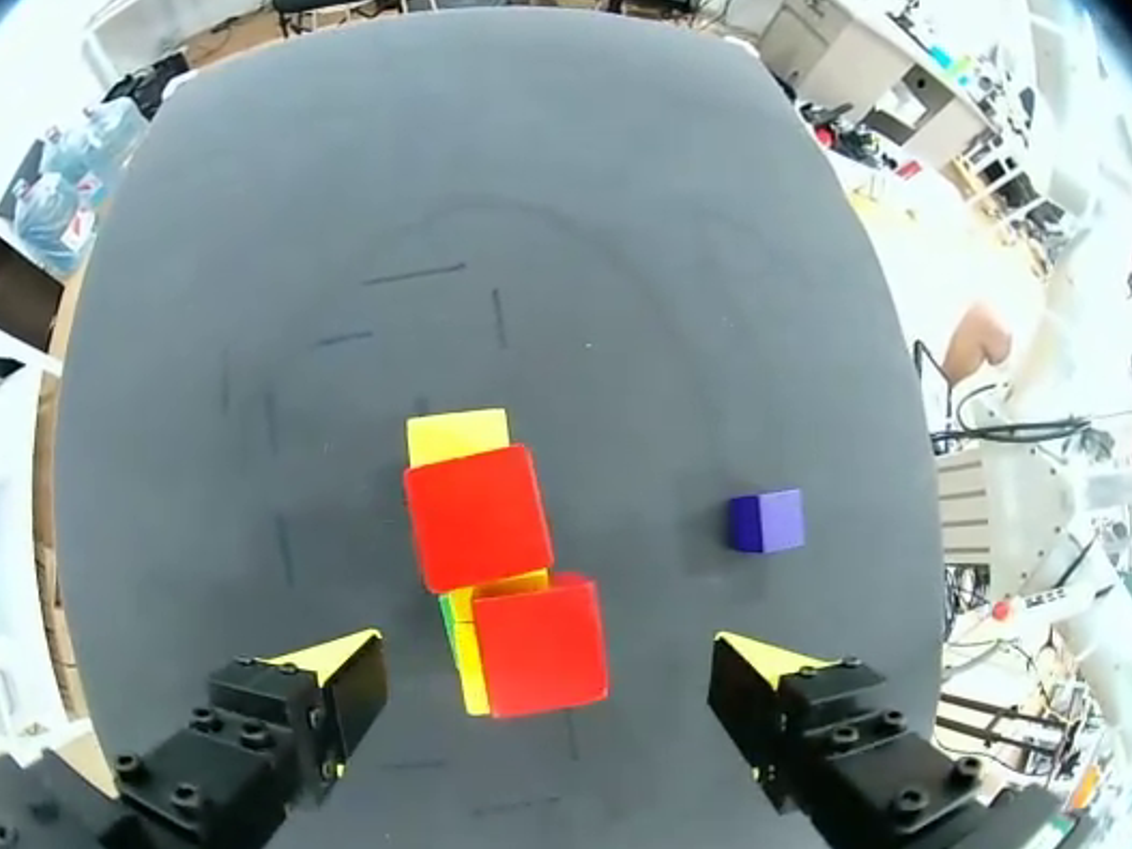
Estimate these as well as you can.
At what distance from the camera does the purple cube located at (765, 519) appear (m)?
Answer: 0.210 m or so.
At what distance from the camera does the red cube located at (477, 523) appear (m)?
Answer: 0.102 m or so.
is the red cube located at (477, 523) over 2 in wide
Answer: No
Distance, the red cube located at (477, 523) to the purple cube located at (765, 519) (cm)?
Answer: Approximately 16.7 cm.
